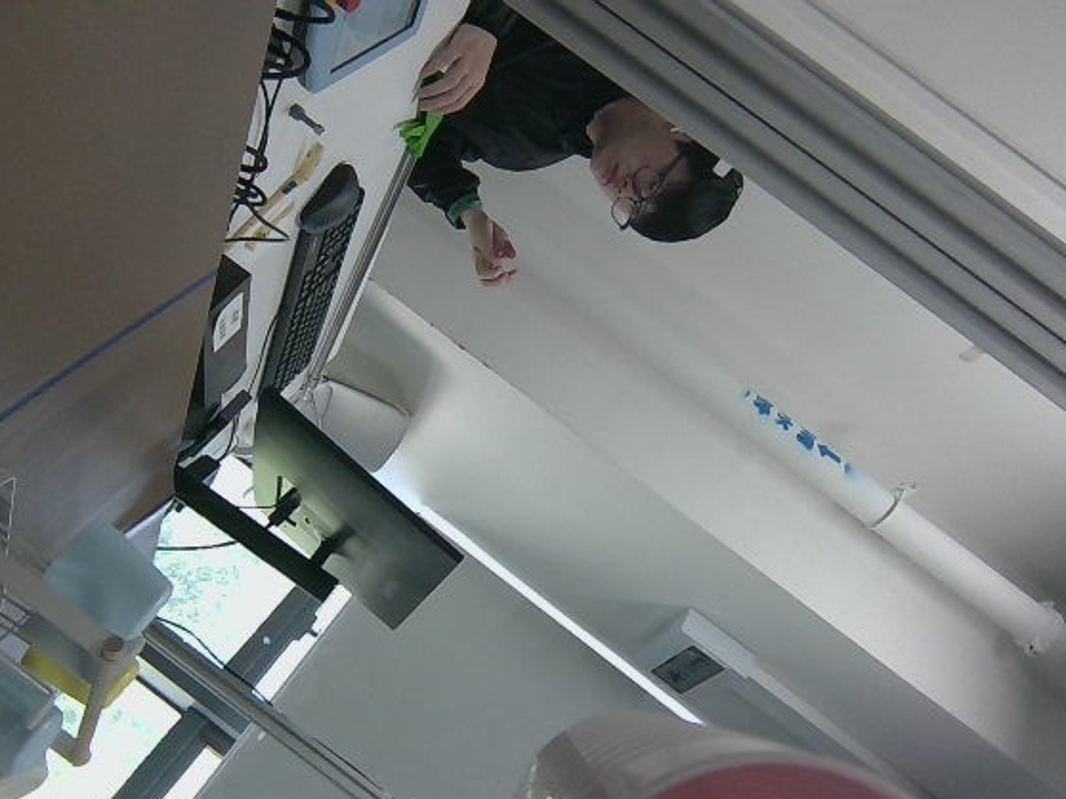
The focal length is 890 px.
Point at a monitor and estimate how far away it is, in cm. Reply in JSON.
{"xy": [337, 515], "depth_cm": 119.5}
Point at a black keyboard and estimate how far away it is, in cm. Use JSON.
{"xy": [329, 215], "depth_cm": 120.8}
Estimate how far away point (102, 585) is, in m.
0.69
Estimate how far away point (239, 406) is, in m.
1.30
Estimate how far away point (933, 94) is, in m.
2.14
